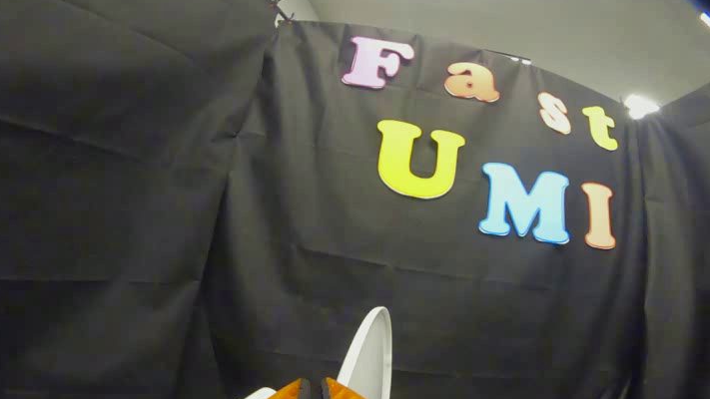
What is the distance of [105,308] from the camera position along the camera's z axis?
546 millimetres

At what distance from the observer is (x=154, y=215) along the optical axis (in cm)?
69.2

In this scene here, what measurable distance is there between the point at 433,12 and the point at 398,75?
212.5 cm

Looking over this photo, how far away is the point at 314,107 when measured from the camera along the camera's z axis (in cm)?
113.3

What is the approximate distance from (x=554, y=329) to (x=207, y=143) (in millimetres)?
1340

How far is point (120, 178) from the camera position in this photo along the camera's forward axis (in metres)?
0.597

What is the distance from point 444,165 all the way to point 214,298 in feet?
2.946

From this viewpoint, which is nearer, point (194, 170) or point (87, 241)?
point (87, 241)

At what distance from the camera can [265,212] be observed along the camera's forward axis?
97.1 cm

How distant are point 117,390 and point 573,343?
1482 mm

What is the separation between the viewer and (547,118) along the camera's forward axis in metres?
1.180

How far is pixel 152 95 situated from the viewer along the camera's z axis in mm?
659

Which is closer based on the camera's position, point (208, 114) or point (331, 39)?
point (208, 114)

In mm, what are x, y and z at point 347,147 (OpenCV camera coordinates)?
(-24, -202, 1083)

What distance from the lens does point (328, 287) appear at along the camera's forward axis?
3.084 feet

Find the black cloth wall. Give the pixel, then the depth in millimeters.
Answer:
(74, 224), 488 millimeters

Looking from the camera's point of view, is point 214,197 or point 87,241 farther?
point 214,197

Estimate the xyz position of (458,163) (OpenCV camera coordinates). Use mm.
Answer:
(358, -152, 1094)

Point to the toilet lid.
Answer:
(370,356)
